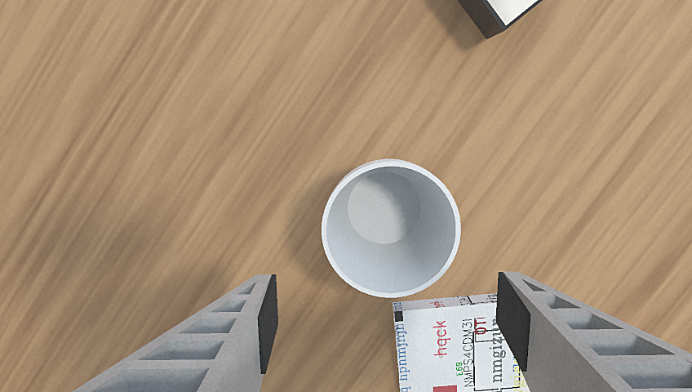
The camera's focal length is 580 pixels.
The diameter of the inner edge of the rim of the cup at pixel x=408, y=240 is 0.04m.
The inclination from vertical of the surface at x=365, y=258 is 12 deg.
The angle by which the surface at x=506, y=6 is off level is 0 deg.
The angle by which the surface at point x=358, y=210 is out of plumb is 90 deg.
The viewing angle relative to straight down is 9 deg.
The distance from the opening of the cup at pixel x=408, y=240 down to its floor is 0.04m.
